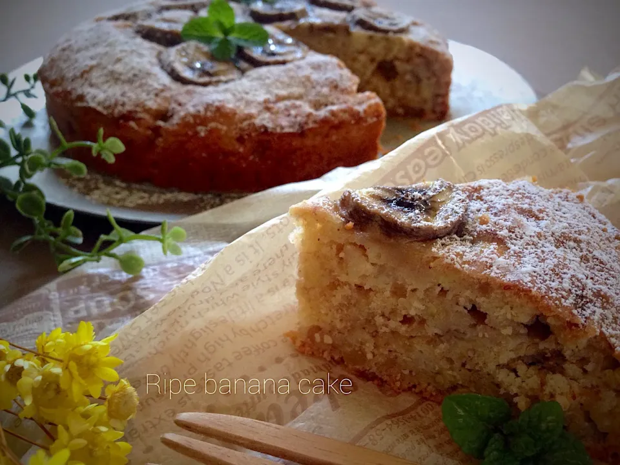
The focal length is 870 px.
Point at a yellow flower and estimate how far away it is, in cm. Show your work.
Position in the image: (87, 362)
Endpoints: (77, 400), (89, 323)
Span in the image = √((89 − 77)² + (400 − 323)²) = 78 px
Real span ≈ 1.6 cm
Depth = focal length × real span ÷ span in the image = 870 × 1.6 ÷ 78 = 17.8 cm
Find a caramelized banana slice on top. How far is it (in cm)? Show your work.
Position in the image: (408, 209)
Endpoints: (341, 208), (466, 210)
Span in the image = √((466 − 341)² + (210 − 208)²) = 125 px
Real span ≈ 3.0 cm
Depth = focal length × real span ÷ span in the image = 870 × 3.0 ÷ 125 = 20.9 cm
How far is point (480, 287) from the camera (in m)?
0.204
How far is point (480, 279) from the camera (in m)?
0.201
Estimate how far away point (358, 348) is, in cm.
22.5
